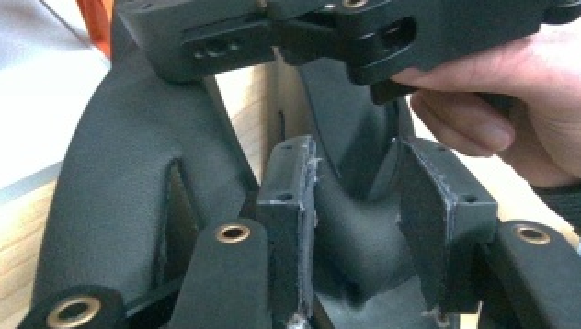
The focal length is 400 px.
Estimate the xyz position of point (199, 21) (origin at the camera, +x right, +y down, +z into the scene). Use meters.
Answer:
(-0.024, -0.038, 0.107)

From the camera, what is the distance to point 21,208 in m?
0.19

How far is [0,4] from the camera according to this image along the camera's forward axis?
250 mm

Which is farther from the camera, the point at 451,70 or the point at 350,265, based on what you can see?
the point at 350,265

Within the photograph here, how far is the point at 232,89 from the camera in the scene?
28.3 centimetres

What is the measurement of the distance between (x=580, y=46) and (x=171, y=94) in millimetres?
121

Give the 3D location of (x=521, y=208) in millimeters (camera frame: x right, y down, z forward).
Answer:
(185, 35, 305)

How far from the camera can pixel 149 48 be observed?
0.373ft

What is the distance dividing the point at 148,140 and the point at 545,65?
0.12 meters

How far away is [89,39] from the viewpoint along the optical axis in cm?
25.2

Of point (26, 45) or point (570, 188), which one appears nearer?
point (570, 188)

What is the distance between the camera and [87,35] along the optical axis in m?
0.25

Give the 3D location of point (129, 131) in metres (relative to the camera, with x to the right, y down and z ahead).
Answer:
(-0.047, -0.010, 0.122)

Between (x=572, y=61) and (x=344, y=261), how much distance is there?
0.12m

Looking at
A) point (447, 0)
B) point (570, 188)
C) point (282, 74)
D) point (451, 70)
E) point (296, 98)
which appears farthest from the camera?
point (282, 74)

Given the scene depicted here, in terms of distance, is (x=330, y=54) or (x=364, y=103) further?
(x=364, y=103)

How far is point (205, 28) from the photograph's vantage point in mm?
110

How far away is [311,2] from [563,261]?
75mm

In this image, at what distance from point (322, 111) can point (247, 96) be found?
76mm

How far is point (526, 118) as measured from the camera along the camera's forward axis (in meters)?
0.15

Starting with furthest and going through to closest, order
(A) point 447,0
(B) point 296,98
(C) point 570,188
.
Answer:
1. (B) point 296,98
2. (C) point 570,188
3. (A) point 447,0

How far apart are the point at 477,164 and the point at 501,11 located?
10.09 inches

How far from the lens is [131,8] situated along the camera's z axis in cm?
10.9
